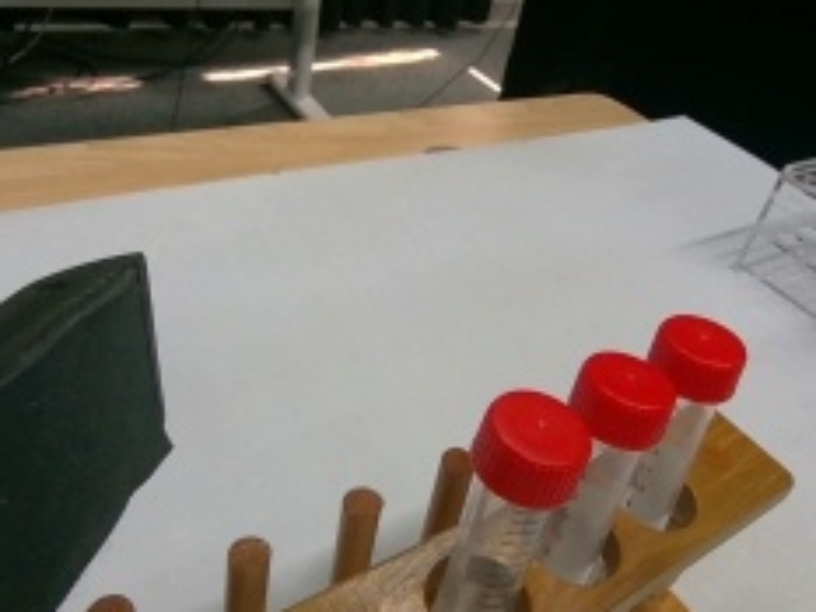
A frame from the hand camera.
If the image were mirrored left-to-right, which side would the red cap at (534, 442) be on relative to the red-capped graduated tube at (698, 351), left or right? right
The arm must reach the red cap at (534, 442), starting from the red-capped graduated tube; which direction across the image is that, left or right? left
